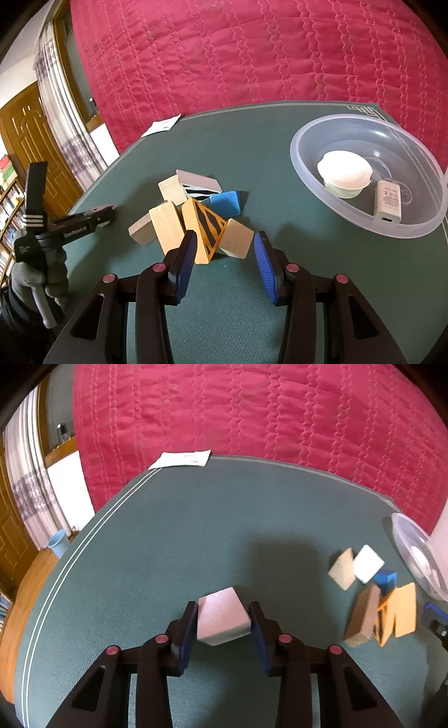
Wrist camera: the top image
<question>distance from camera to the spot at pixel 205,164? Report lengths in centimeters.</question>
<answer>28.1</answer>
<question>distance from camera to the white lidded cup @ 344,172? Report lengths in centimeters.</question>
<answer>14.8</answer>
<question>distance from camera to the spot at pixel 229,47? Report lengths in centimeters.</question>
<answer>36.9</answer>
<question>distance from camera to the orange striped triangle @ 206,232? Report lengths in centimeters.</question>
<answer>14.0</answer>
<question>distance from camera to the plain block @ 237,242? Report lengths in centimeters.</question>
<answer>14.7</answer>
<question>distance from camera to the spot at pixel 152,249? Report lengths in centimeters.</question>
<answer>17.8</answer>
